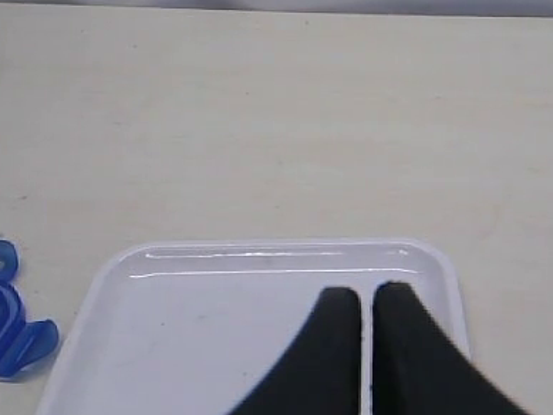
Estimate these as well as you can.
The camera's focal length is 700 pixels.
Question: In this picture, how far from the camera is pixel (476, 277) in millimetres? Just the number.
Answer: 387

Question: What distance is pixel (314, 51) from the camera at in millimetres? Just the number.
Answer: 625

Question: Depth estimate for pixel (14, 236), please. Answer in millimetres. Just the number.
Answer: 449

